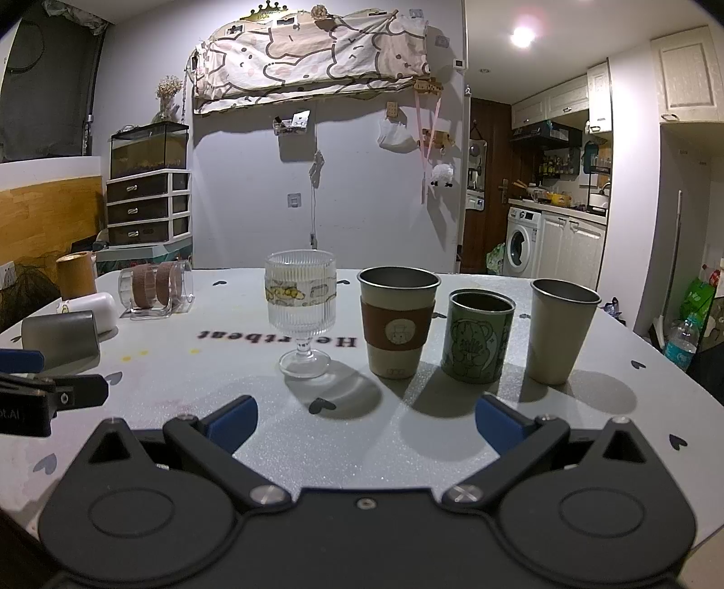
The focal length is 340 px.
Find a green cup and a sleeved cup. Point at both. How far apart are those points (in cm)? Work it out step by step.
Green cup: at (480, 339), depth ≈ 32.7 cm
Sleeved cup: at (398, 325), depth ≈ 32.1 cm
Offset in the image plane ≈ 8.6 cm
Depth offset = 32.7 - 32.1 = 0.6 cm
Total distance = sqrt(offset in the image plane^2 + depth offset^2) = sqrt(8.6^2 + 0.6^2) = 8.6 cm
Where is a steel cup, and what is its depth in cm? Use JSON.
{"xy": [562, 327], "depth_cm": 30.7}
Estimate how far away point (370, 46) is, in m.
1.014
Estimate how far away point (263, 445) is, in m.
0.249
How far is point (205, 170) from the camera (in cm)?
122.0
